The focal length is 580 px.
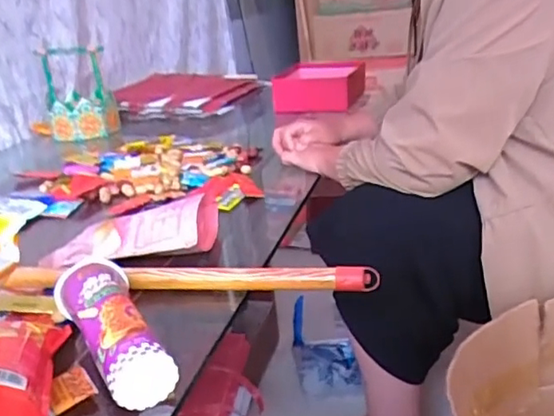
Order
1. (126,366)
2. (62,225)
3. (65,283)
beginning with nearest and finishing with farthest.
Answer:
(126,366), (65,283), (62,225)

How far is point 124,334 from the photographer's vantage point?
1.632ft

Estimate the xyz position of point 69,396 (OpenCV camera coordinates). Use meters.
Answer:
(-0.179, 0.163, 0.497)

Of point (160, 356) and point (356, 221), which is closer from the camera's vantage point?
point (160, 356)

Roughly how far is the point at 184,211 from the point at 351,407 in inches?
24.21

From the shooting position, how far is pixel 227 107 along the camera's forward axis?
5.036 ft

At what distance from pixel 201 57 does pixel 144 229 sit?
1.899 metres

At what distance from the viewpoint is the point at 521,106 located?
29.05 inches

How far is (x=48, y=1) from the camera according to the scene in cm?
155.0

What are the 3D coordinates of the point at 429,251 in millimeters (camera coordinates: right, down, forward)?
(212, 61, 799)

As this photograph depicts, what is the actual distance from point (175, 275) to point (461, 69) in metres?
0.424

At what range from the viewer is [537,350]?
2.380ft

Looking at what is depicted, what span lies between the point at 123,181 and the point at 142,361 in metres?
0.613

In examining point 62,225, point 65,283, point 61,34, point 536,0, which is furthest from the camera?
point 61,34

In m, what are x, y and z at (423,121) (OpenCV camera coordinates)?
(0.185, -0.108, 0.737)

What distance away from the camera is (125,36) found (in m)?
1.947

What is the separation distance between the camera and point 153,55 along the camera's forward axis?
2.104m

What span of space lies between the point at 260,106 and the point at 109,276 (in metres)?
1.323

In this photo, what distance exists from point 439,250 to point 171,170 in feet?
1.689

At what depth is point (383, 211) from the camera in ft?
2.676

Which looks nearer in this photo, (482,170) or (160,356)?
(160,356)

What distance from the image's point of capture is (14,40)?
1444 mm

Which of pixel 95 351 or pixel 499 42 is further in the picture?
pixel 499 42
